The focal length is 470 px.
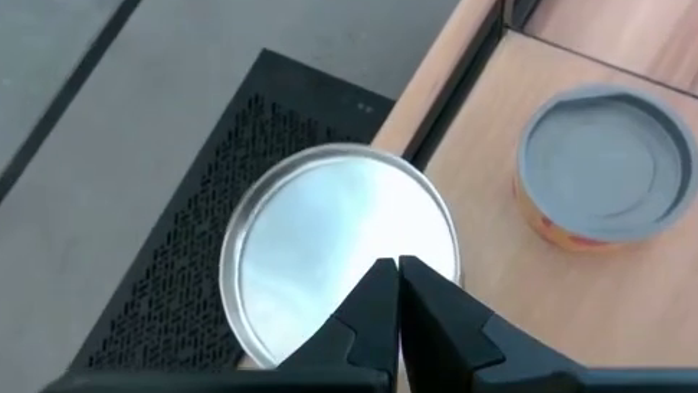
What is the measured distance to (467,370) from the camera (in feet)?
0.198

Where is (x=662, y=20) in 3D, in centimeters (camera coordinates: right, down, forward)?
(17.8, -10.0, 26.1)

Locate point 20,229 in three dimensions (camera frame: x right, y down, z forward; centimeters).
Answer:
(-94.6, 9.5, 133.6)

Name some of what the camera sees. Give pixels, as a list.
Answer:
- silver-topped can [340,249]

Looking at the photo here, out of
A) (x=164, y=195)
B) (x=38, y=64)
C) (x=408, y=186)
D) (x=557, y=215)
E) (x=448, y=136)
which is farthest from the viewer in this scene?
(x=38, y=64)

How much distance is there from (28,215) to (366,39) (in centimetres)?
108.8

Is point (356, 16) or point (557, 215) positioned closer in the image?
point (557, 215)

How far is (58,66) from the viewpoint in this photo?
1.463 m

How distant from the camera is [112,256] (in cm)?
123.0

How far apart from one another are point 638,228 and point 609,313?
4.4 centimetres

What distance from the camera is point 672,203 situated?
6.71 inches

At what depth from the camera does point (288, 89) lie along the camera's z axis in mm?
616

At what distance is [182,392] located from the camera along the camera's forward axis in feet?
0.116

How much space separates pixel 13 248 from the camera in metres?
1.326

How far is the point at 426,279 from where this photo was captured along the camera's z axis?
0.090 metres

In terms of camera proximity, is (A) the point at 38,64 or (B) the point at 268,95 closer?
(B) the point at 268,95

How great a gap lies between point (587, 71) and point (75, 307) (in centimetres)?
134.8

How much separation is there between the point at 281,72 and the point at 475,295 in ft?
1.608
